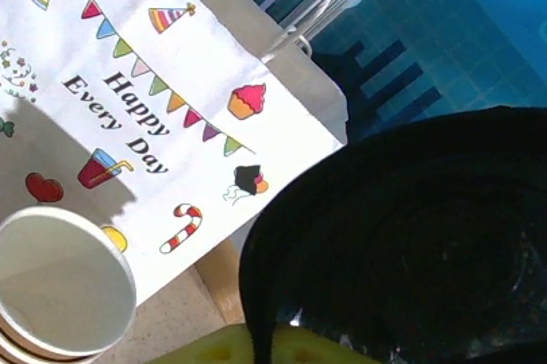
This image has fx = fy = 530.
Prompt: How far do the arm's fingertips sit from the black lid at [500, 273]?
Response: 4.7 cm

